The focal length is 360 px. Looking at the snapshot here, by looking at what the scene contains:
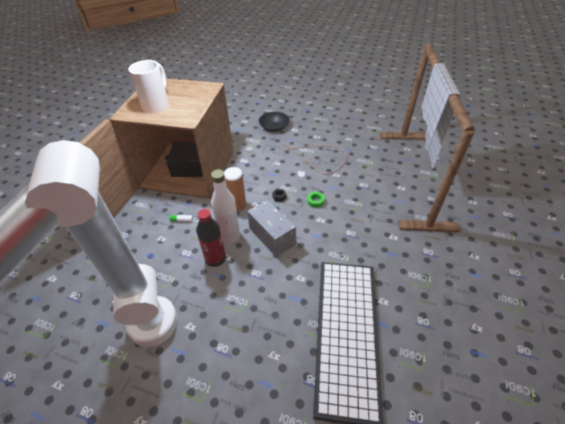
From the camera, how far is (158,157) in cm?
123.0

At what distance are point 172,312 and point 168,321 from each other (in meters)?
0.022

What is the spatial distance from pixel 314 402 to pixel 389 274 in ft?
1.195

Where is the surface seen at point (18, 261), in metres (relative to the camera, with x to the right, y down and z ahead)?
(-0.359, 0.068, 0.479)

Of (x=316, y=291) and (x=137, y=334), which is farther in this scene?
(x=316, y=291)

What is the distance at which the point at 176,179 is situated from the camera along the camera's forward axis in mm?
1166

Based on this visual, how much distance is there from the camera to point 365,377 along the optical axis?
74.0 cm

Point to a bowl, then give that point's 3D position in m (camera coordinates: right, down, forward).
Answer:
[274,121], at (-0.031, -0.350, 1.384)

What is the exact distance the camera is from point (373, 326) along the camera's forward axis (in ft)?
2.671

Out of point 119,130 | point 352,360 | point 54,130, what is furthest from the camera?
point 54,130

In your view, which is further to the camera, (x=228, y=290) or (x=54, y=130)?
(x=54, y=130)

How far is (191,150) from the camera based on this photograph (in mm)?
1157

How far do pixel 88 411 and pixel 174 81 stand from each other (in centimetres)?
88.9

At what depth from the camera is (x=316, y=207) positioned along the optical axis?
3.529 feet

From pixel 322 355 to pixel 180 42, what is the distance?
1799mm

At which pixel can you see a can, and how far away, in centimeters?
(236, 187), 99.7 centimeters

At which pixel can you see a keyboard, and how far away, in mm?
(348, 348), 782 mm

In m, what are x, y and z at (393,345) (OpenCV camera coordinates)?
(0.241, 0.289, 0.800)

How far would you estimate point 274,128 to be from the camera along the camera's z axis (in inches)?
51.31

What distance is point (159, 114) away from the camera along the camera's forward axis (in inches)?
38.17
